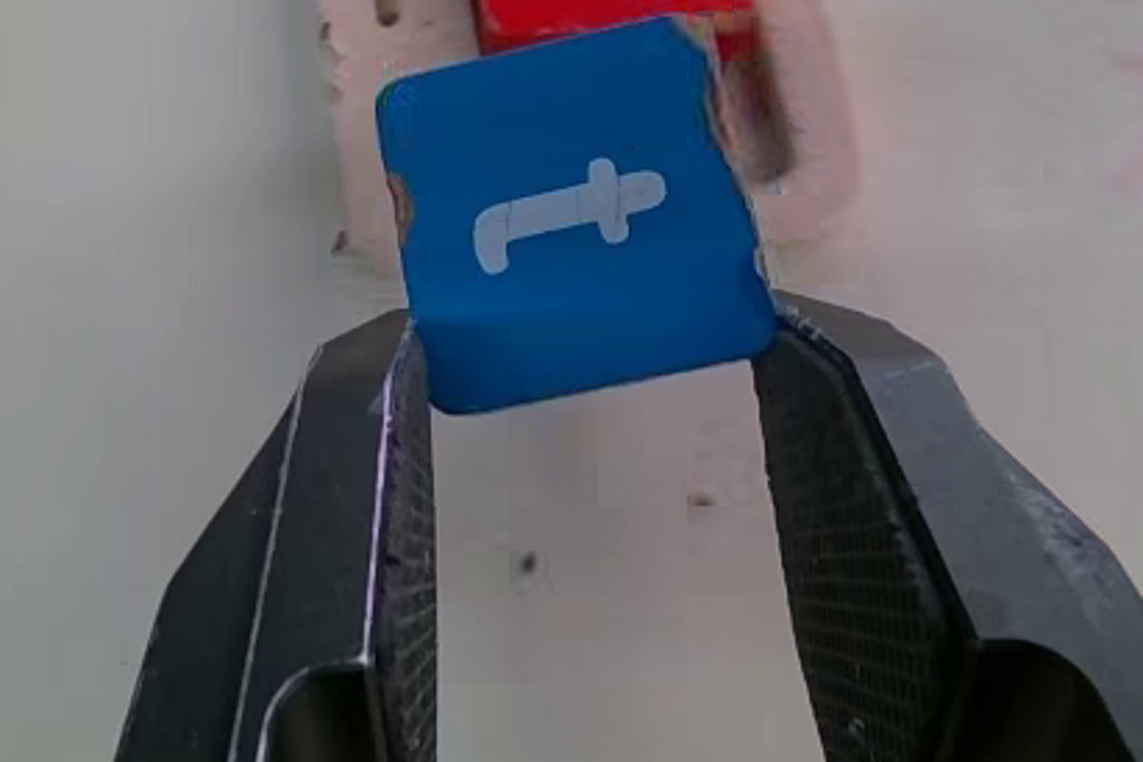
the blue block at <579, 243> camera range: 9.5cm
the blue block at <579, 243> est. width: 3.0cm
